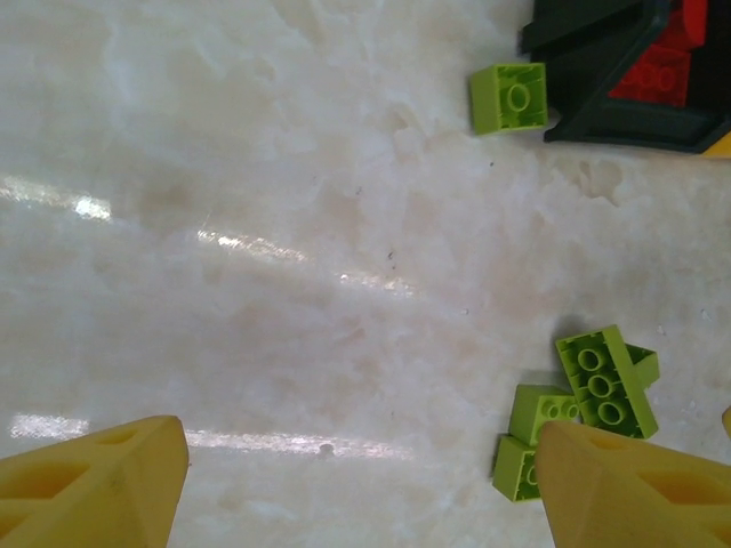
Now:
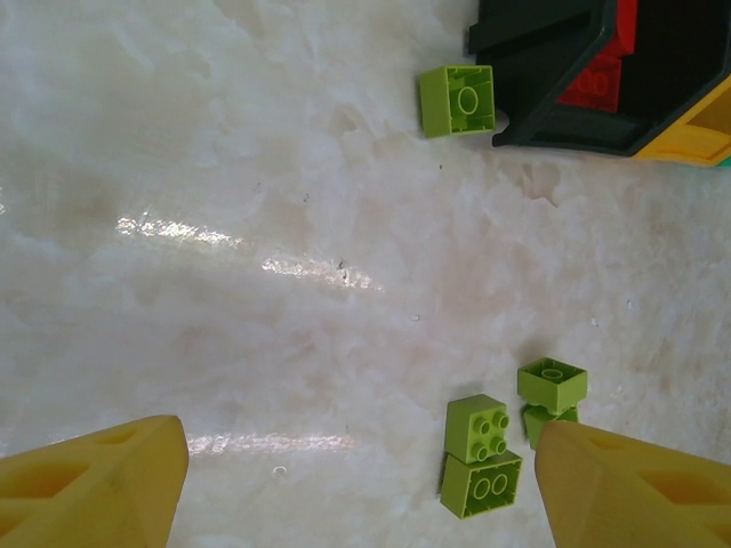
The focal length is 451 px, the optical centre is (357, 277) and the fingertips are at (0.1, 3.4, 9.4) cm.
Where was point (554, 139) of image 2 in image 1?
[611, 135]
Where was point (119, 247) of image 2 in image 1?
[191, 231]
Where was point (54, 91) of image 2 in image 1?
[143, 96]
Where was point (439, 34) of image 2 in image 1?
[492, 36]
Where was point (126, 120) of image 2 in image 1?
[200, 119]
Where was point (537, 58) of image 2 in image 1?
[588, 53]
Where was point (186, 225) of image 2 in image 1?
[248, 213]
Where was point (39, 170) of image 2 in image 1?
[128, 162]
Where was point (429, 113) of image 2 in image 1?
[479, 110]
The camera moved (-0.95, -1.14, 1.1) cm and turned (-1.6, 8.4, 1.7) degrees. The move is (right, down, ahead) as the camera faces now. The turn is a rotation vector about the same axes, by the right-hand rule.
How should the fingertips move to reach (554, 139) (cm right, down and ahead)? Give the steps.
In image 1: (611, 135)
Lens distortion: small
Corrected for the turn = (611, 135) rotated by (1.6, -8.4, -1.7) degrees = (528, 125)
Parallax in x = 528 - 554 = -26 px
Pixels from centre = 528 - 357 = 171 px
Depth = (focal length * move right - pixels from centre * move ahead) / parallax = (451 * (-0.95) - 171 * 1.1) / (-26) = (-428.45 - 188.1) / (-26) = -616.55 / (-26) = 23.7 cm
Right of the camera = (x - centre x) * depth / focal length = (554 - 357) * 23.7 / 451 = 10.4 cm
Down from the camera = (y - centre y) * depth / focal length = (139 - 277) * 23.7 / 451 = -7.3 cm
From the fingertips = (right, down, depth) - fingertips = (10.4, -7.3, 23.7) - (0.1, 3.4, 9.4) = (10.3, -10.7, 14.3) cm
Between the fingers? no
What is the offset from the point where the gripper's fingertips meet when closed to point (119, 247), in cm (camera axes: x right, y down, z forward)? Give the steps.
In image 1: (191, 231)
Lens distortion: small
Corrected for the turn = (191, 231) rotated by (1.6, -8.4, -1.7) degrees = (109, 221)
Parallax in y = 221 - 247 = -26 px
Pixels from centre = 221 - 277 = -56 px
Depth = (focal length * move down - pixels from centre * move ahead) / parallax = (451 * (-1.14) - (-56) * 1.1) / (-26) = (-514.14 - (-61.6)) / (-26) = -452.54 / (-26) = 17.4 cm
Right of the camera = (x - centre x) * depth / focal length = (119 - 357) * 17.4 / 451 = -9.2 cm
Down from the camera = (y - centre y) * depth / focal length = (247 - 277) * 17.4 / 451 = -1.2 cm
From the fingertips = (right, down, depth) - fingertips = (-9.2, -1.2, 17.4) - (0.1, 3.4, 9.4) = (-9.3, -4.6, 8.0) cm
Between the fingers? no
